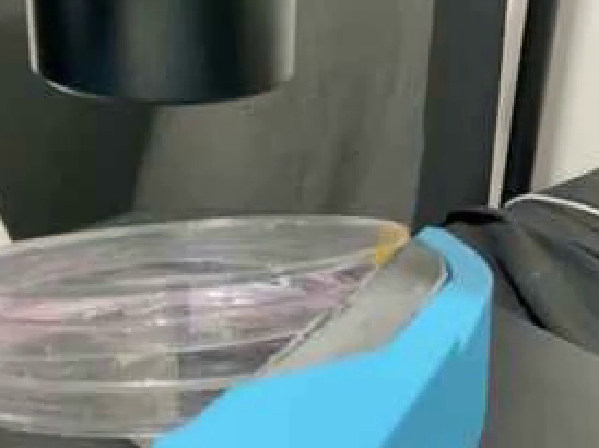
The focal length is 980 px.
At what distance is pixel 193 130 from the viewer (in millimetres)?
795

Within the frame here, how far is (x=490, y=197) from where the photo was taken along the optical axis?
961mm

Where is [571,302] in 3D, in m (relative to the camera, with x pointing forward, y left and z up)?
(0.622, -0.174, -0.052)

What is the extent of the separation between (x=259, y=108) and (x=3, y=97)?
0.21m

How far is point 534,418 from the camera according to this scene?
0.694ft

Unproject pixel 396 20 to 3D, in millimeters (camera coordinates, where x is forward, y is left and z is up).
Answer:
(888, -87, 186)

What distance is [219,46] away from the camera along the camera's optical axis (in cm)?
15.0

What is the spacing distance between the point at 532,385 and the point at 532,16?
719mm

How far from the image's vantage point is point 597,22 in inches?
33.98

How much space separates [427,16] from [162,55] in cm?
79.4

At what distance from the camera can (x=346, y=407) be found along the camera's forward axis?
0.276 ft

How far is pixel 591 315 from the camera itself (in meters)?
0.62

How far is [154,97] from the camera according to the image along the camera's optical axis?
150 millimetres

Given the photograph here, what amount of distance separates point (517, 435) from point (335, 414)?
13.4 cm

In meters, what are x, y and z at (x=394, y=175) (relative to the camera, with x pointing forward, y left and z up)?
(0.982, -0.094, 0.048)

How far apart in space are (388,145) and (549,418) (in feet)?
2.47

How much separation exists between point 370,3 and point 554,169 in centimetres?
24.5

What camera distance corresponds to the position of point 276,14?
0.15 meters
